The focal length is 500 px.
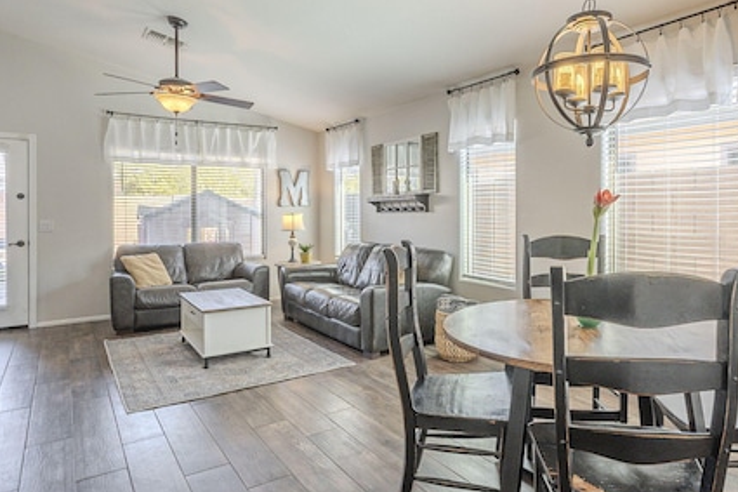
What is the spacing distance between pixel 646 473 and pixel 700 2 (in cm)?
268

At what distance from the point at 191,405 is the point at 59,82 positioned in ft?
14.4

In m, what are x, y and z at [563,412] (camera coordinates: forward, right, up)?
(1.30, 0.52, -0.44)

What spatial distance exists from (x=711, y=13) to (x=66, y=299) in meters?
6.70

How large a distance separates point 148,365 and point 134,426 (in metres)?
1.25

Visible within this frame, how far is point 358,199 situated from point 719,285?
5.70m

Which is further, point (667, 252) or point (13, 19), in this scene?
point (13, 19)

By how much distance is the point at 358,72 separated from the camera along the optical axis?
189 inches

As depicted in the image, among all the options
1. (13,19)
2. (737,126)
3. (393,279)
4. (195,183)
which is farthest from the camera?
(195,183)

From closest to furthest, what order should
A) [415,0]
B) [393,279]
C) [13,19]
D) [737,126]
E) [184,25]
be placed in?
1. [393,279]
2. [737,126]
3. [415,0]
4. [184,25]
5. [13,19]

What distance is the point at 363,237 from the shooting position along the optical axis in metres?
6.39

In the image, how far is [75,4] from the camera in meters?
4.48

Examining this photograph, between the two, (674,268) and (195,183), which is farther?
(195,183)

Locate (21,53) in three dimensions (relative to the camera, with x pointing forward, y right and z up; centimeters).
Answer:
(575, -363, 208)

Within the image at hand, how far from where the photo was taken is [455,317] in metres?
2.10

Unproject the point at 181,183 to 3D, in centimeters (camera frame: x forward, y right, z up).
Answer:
(667, -232, 82)

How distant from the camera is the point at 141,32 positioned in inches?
191

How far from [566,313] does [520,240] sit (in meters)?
2.91

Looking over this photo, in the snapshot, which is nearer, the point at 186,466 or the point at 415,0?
the point at 186,466

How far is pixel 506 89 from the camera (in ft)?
13.0

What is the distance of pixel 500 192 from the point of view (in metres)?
4.30

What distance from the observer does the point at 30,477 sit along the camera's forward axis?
2695mm

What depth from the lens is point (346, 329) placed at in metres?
4.64
